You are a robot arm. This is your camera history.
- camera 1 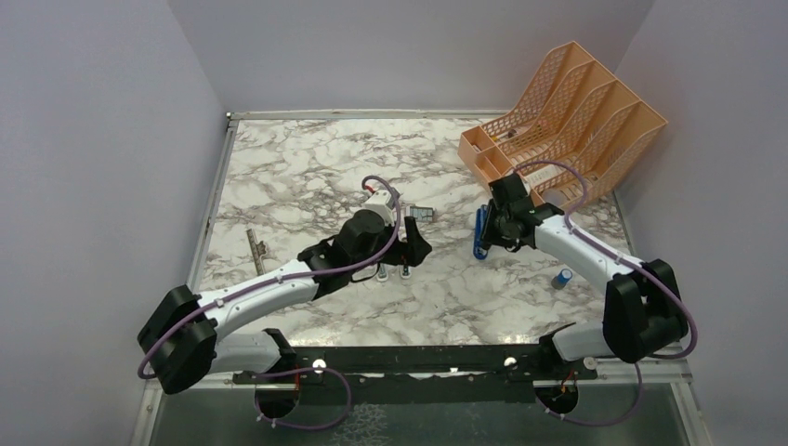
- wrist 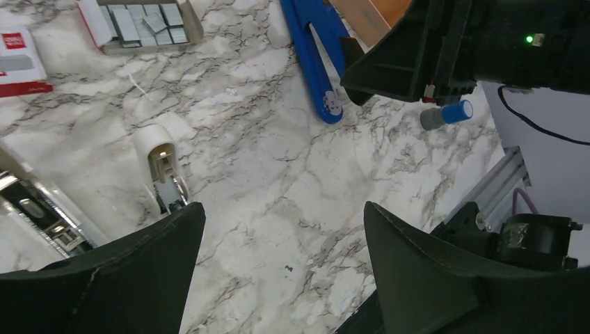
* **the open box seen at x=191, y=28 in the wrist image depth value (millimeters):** 263
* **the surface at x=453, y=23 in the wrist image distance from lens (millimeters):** 200
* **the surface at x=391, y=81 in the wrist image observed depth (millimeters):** 247
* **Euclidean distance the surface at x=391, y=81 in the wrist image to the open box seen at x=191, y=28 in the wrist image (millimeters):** 179
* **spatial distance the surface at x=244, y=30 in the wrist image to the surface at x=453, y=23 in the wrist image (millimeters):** 194
